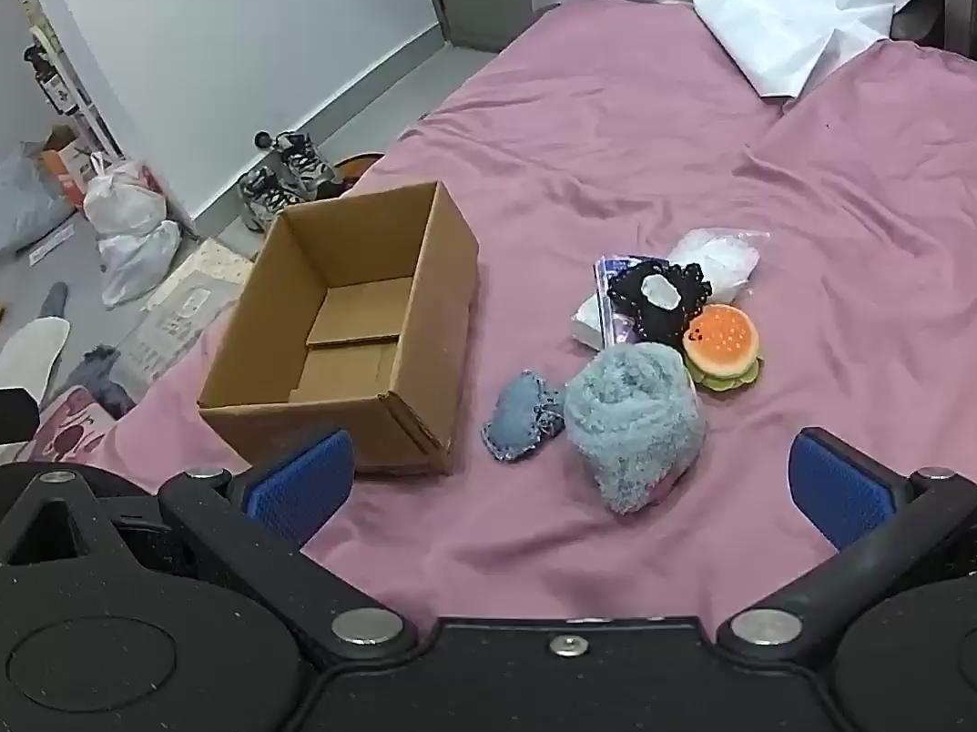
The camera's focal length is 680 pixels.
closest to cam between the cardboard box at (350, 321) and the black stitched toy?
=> The black stitched toy.
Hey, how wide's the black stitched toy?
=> About 5.6 cm.
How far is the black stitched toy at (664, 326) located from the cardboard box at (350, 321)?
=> About 27.0 cm.
